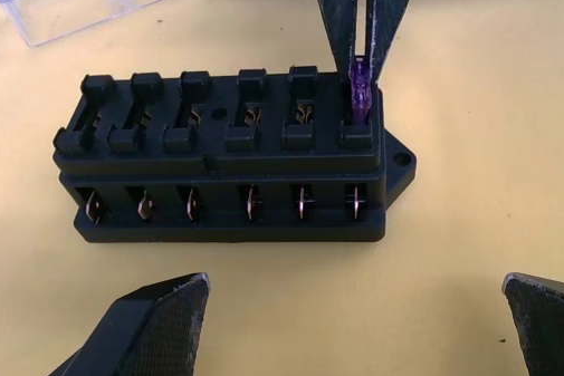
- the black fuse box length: 103mm.
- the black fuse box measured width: 49mm.
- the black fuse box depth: 115mm.
